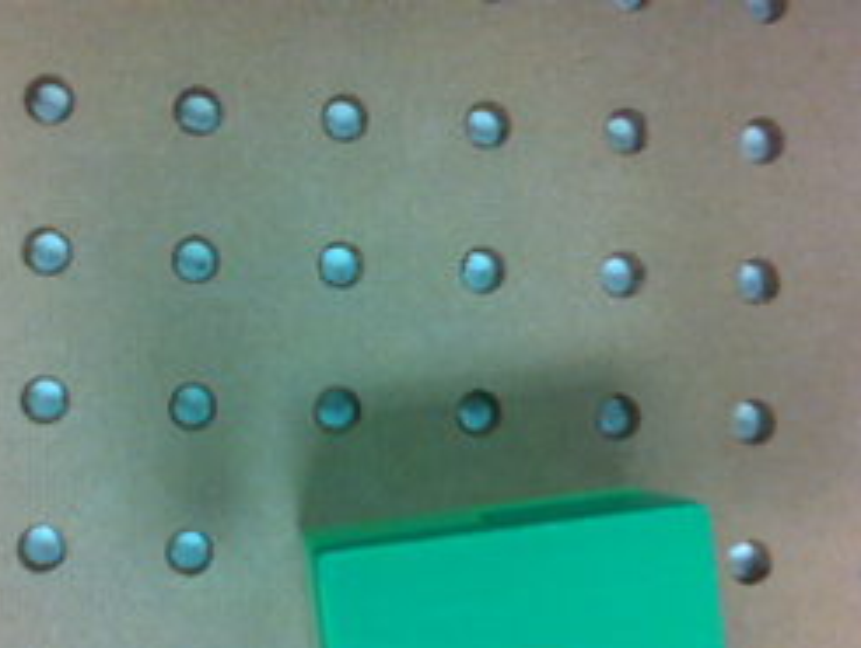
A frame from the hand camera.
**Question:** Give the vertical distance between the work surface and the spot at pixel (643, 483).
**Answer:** 0.0in

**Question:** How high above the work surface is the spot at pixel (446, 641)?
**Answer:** 1.2in

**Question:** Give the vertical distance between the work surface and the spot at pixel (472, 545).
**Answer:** 1.2in

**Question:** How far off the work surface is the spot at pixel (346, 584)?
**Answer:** 1.2in

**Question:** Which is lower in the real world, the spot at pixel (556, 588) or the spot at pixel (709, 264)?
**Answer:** The spot at pixel (709, 264)

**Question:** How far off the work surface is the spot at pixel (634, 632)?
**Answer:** 1.2in

